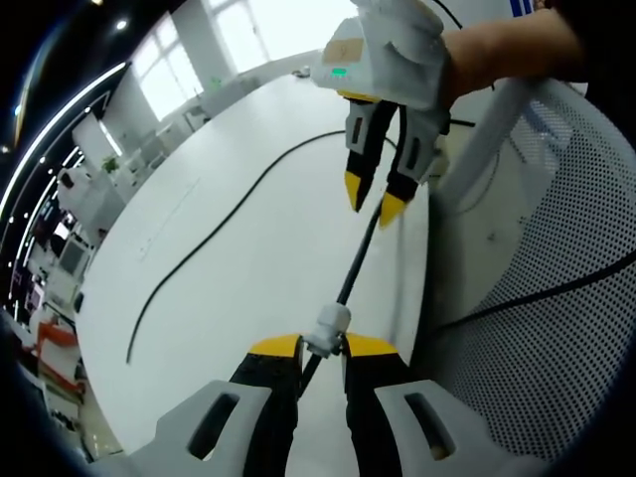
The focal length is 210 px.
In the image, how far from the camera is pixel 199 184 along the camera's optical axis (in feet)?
1.620

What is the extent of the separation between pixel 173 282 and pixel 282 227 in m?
0.229

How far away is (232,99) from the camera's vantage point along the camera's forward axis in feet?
3.949

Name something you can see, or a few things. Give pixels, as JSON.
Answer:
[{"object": "black cable", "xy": [358, 264]}, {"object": "small white cable gland", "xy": [330, 324]}]

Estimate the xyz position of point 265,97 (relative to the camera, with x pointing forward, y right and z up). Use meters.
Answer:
(0.970, -0.314, 0.814)

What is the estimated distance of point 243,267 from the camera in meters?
0.286

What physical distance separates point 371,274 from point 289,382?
184 millimetres

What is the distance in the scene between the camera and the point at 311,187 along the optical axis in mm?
353

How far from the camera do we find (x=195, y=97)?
86.66 inches

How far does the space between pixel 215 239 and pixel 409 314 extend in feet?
1.060

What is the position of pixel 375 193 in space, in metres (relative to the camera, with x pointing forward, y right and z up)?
(0.310, 0.083, 0.073)

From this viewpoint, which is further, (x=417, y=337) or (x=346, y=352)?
(x=417, y=337)

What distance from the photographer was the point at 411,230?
256 millimetres

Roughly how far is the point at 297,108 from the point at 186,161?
0.484 meters

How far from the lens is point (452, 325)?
176 millimetres

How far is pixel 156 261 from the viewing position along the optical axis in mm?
355

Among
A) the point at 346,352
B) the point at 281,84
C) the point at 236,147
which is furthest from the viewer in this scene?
the point at 281,84

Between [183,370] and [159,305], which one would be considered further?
[159,305]
